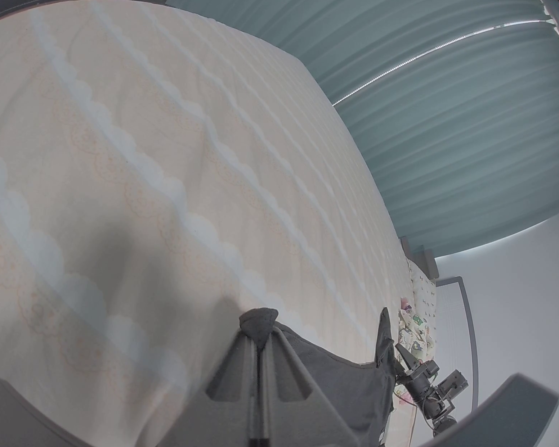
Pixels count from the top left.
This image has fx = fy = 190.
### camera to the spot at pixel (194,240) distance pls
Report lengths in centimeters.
The depth is 11.1 cm.

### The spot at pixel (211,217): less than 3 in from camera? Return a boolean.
False

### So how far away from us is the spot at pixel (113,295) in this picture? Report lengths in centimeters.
Roughly 6.5 cm from the viewpoint.

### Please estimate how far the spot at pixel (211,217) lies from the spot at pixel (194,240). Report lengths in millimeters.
That's roughly 23 mm.

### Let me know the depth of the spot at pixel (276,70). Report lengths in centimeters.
40.5 cm.

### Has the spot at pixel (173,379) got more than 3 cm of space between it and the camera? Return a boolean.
True

